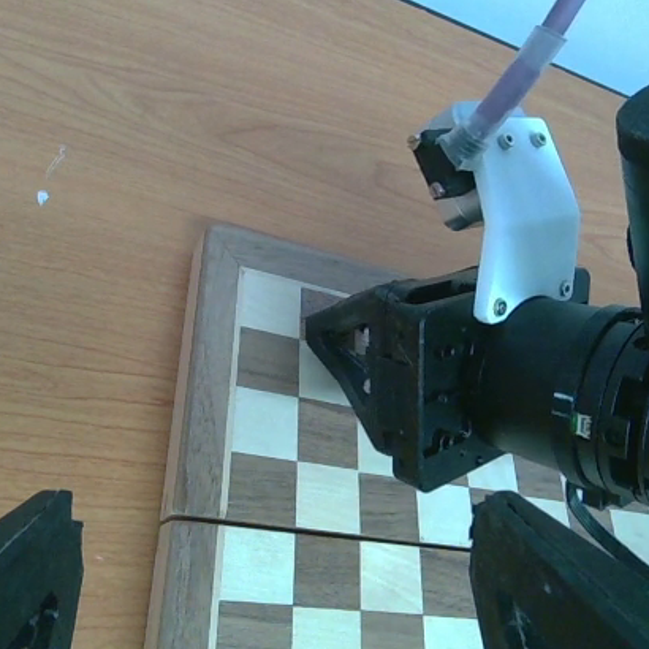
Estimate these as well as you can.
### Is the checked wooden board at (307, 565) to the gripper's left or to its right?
Right.

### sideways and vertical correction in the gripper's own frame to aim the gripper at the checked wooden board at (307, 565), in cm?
Right: 1.3 cm, down: 13.3 cm.

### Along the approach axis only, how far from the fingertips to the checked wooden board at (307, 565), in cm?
11.5 cm.

